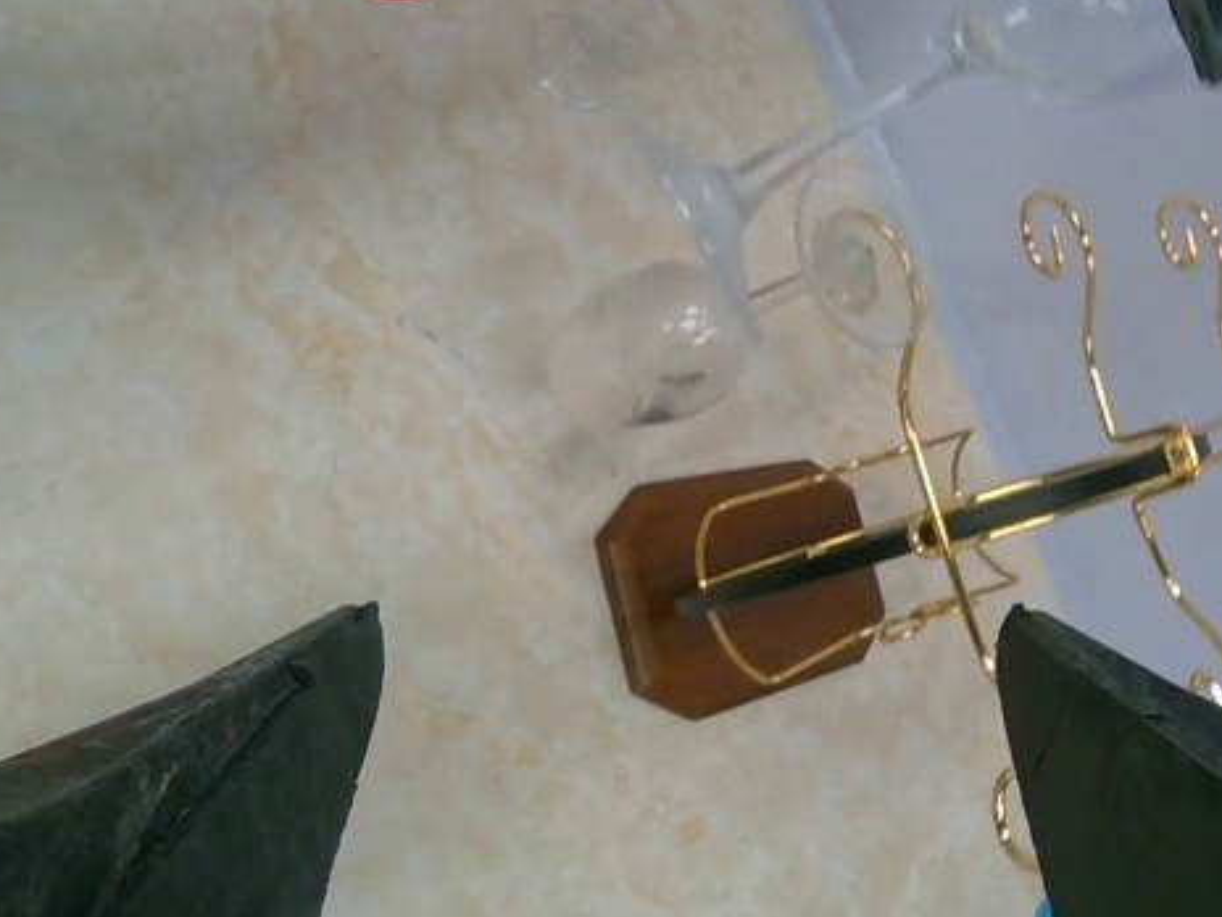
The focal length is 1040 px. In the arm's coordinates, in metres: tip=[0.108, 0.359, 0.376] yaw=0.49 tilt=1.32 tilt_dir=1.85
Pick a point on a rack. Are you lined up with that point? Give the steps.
Rack: pixel (1033, 501)
Spot straight below the gripper: (126, 787)
Offset right in the picture ≈ 0.236 m
Offset up in the picture ≈ 0.100 m
Picture right, in the arm's axes = (cos(yaw), sin(yaw)) = (cos(0.49), sin(0.49)) = (0.882, 0.471)
Picture up, in the arm's axes = (-sin(yaw), cos(yaw)) = (-0.471, 0.882)
Move = offset right × picture right + offset up × picture up = 0.236 × (0.882, 0.471) + 0.100 × (-0.471, 0.882) = (0.161, 0.199) m
Target = tip + move = (0.108, 0.359) + (0.161, 0.199) = (0.269, 0.558) m
Distance to move = √(0.161² + 0.199²) = 0.256 m
Lined up (within 0.02 m)? 0.256 ≥ 0.02, so no
